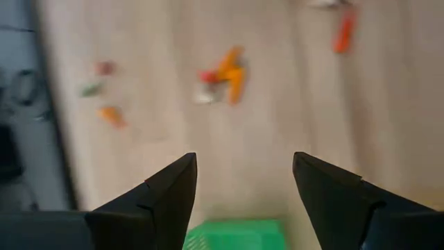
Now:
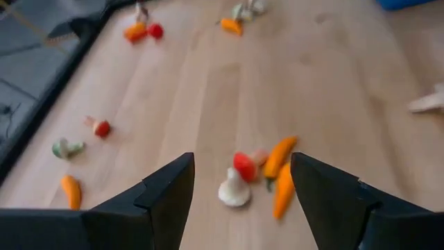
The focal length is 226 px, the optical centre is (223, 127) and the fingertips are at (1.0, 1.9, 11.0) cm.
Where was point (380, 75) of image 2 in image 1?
out of view
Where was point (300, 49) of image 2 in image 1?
out of view
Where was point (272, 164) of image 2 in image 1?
[226, 70]
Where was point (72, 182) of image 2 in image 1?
[107, 111]
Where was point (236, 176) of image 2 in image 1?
[206, 85]
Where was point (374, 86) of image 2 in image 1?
out of view
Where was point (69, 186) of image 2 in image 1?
[107, 114]
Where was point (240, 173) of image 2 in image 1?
[208, 82]
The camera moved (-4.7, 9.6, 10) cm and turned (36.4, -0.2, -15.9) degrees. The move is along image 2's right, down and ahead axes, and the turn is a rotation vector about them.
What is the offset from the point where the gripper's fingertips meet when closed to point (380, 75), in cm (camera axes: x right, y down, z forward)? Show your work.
Match in image 1: out of view, so can't triangulate
Depth by eye ≈ 24.2 cm
Right of the camera ≈ 17.0 cm
Down from the camera ≈ -5.7 cm
From the fingertips = (right, down, depth) − fingertips = (17.0, -5.7, 24.2) − (1.0, 1.9, 11.0) = (16.0, -7.6, 13.2) cm
Is that point where the fingertips would close? no
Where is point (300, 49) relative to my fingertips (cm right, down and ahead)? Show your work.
Match in image 1: out of view, so can't triangulate
Depth by eye ≈ 29.9 cm
Right of the camera = (x − centre x) × depth ÷ focal length = (300 − 223) × 29.9 ÷ 226 = 10.2 cm
Down from the camera = (y − centre y) × depth ÷ focal length = (49 − 127) × 29.9 ÷ 226 = -10.3 cm
From the fingertips = (right, down, depth) − fingertips = (10.2, -10.3, 29.9) − (1.0, 1.9, 11.0) = (9.2, -12.2, 18.9) cm
Is that point where the fingertips would close? no
